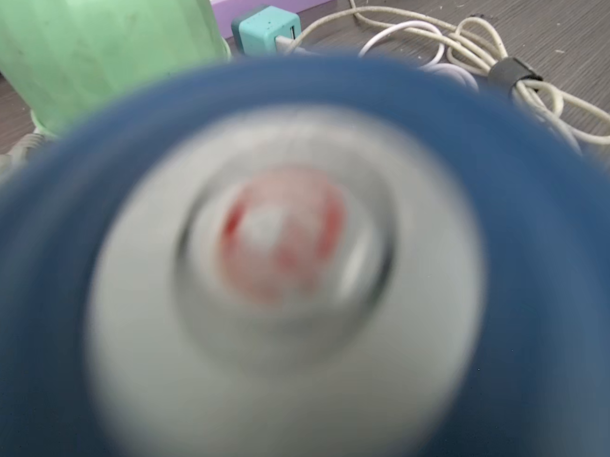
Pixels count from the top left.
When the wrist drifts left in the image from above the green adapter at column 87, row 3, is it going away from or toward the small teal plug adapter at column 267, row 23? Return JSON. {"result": "away from"}
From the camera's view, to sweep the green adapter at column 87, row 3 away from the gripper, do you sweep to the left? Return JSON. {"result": "yes"}
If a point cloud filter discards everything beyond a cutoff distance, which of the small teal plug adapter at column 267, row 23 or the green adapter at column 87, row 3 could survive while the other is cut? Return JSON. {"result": "the green adapter"}
